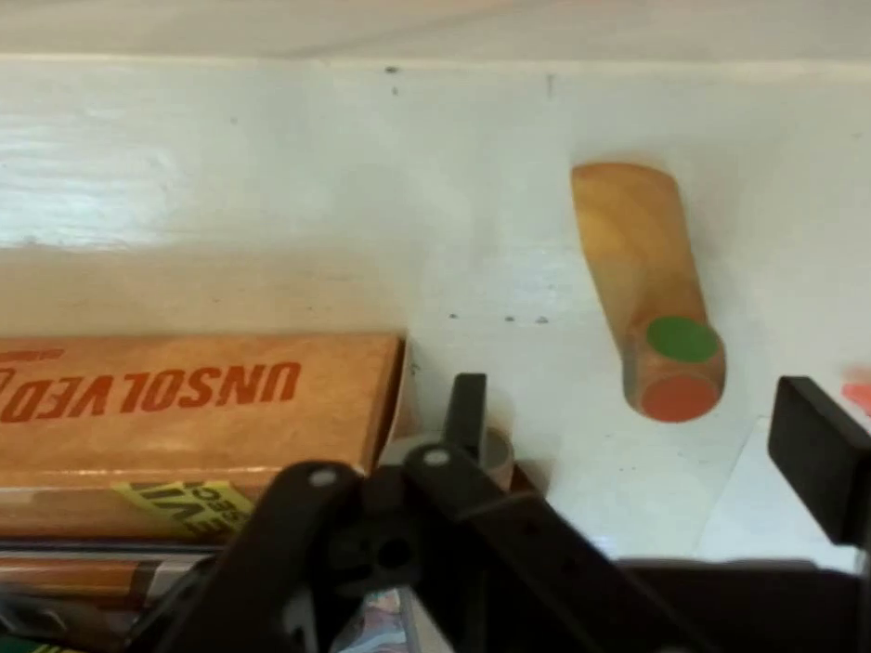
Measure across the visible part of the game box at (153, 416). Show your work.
True size ≈ 5.7 cm
Edges: (152, 336), (155, 541)
Size in the image = √((155 − 152)² + (541 − 336)²) = 205 px
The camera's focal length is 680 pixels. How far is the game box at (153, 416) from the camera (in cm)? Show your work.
Depth = focal length × true size ÷ size in the image = 680 × 5.7 ÷ 205 = 18.9 cm
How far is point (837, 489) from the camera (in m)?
0.133
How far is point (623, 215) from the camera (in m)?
0.155
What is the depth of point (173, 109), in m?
0.156
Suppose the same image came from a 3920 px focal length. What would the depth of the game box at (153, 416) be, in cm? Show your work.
Depth = focal length × true size ÷ size in the image = 3920 × 5.7 ÷ 205 = 109.0 cm
